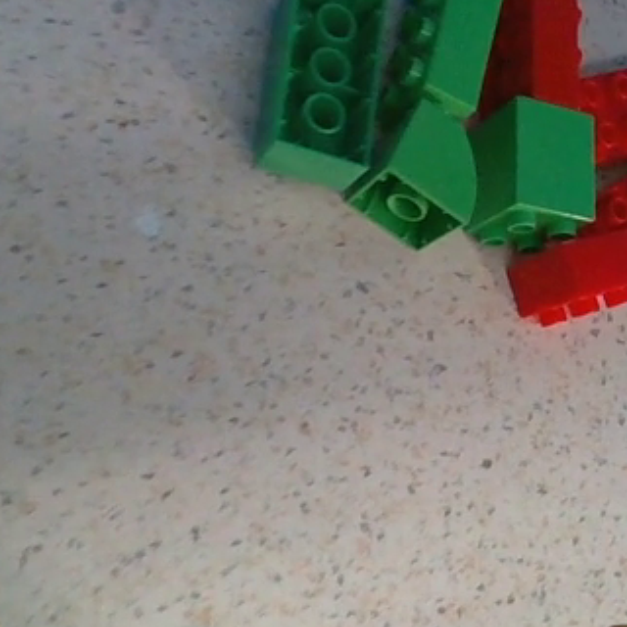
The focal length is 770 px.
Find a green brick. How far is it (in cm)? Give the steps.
Location: (316, 130)
Edges: (269, 66), (377, 84)
Apparent size = sqrt((377 - 269)^2 + (84 - 66)^2) = 109 px
Actual size: about 3.5 cm
Depth = focal length * actual size / apparent size = 770 * 3.5 / 109 = 24.7 cm
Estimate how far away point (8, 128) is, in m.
0.22
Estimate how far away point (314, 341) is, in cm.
24.7
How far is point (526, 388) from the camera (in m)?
0.27
